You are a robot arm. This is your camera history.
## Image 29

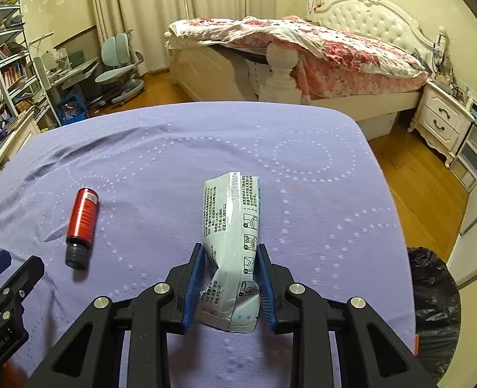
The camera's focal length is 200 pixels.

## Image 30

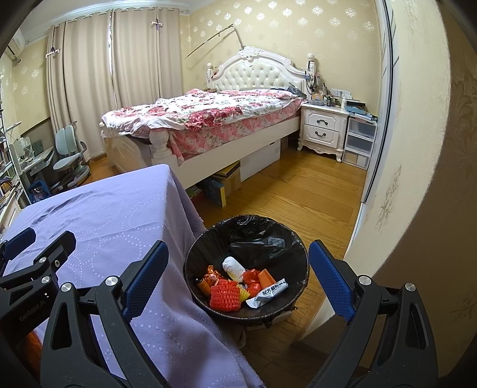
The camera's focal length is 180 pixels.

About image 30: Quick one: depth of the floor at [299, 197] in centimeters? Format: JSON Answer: {"result_cm": 131.7}
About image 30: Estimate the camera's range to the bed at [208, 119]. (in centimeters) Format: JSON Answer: {"result_cm": 93.9}
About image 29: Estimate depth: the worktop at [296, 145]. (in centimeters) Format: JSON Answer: {"result_cm": 19.2}
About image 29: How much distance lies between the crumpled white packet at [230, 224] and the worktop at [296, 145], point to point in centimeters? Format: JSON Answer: {"result_cm": 12.3}
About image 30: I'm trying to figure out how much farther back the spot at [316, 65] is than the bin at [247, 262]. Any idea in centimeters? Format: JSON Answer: {"result_cm": 127.3}
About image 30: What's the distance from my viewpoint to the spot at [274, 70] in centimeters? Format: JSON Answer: {"result_cm": 203.0}
